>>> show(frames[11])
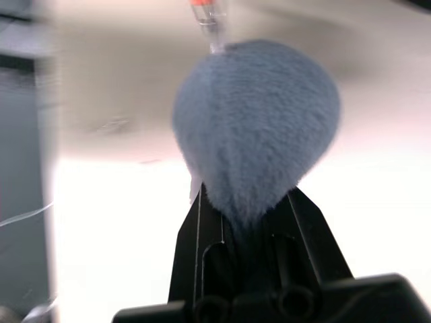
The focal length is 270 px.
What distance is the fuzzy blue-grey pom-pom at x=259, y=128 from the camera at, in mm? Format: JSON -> {"estimate_mm": 64}
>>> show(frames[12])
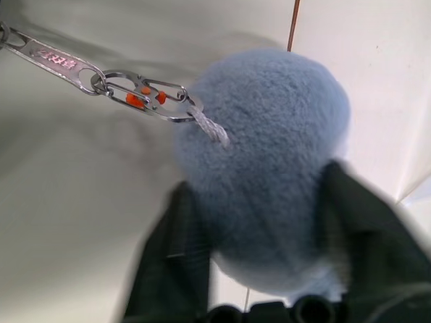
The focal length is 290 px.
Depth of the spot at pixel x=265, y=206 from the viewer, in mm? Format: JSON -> {"estimate_mm": 78}
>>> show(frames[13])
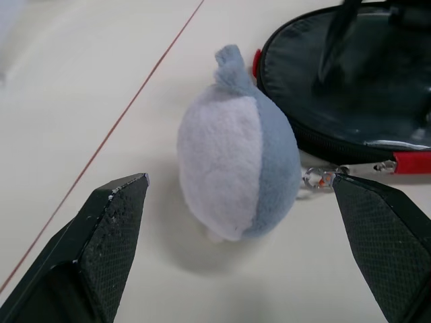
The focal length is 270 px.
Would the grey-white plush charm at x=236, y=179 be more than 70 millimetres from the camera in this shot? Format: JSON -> {"estimate": true}
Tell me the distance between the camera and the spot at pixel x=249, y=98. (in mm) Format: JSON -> {"estimate_mm": 121}
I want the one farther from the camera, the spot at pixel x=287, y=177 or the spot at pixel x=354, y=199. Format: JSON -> {"estimate": "spot at pixel x=287, y=177"}
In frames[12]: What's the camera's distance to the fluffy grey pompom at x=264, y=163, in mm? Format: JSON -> {"estimate_mm": 78}
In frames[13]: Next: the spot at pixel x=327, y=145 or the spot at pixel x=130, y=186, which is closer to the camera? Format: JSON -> {"estimate": "spot at pixel x=130, y=186"}
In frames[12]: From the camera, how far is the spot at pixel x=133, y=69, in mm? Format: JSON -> {"estimate_mm": 94}
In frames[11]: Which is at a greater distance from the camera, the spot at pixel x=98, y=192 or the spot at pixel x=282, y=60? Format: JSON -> {"estimate": "spot at pixel x=98, y=192"}
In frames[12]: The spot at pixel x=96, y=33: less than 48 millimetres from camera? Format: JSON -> {"estimate": false}
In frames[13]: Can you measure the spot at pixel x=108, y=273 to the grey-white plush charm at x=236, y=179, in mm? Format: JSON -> {"estimate_mm": 65}
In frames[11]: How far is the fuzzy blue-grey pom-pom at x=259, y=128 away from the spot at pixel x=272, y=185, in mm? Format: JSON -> {"estimate_mm": 14}
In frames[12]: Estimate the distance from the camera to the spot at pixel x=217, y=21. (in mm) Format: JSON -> {"estimate_mm": 103}
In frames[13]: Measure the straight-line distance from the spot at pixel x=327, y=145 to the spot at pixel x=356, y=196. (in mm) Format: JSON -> {"estimate_mm": 100}
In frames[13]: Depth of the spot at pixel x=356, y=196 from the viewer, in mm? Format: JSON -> {"estimate_mm": 85}
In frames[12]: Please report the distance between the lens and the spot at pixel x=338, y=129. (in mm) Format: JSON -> {"estimate_mm": 84}
